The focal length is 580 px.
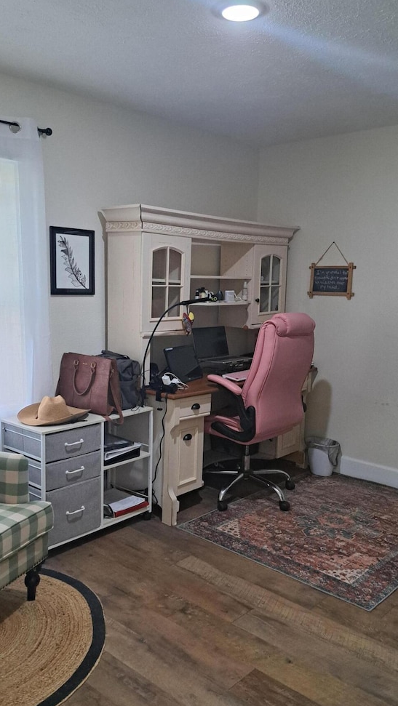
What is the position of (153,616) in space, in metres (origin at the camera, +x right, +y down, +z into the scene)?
(-0.19, 1.11, 2.46)

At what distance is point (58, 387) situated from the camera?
3321mm

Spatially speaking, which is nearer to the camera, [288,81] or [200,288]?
[288,81]

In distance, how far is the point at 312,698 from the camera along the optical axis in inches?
79.1

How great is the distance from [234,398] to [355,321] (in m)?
1.29

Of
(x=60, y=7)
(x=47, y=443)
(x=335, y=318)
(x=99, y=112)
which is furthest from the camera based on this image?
(x=335, y=318)

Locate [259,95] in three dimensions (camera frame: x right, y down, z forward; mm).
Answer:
(341, -1456, 3282)

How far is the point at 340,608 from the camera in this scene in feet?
8.42

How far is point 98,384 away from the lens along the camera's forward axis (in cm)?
317

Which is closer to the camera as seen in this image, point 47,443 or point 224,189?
point 47,443

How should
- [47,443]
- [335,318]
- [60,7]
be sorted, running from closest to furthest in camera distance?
[60,7]
[47,443]
[335,318]

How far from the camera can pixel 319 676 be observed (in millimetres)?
2120

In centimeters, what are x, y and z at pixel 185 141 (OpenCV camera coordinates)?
(-9, -148, 406)

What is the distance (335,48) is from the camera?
2.59 m

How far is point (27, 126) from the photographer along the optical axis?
2996 mm

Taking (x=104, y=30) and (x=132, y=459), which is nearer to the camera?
(x=104, y=30)

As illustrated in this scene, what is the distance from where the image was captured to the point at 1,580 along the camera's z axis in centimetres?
225

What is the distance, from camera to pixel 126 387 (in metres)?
3.30

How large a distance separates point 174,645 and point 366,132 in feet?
11.4

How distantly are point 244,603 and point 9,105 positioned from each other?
8.92ft

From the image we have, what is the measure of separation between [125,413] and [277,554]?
3.64ft

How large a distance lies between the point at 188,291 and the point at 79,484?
4.59ft

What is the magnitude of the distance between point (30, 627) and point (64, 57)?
2548 mm
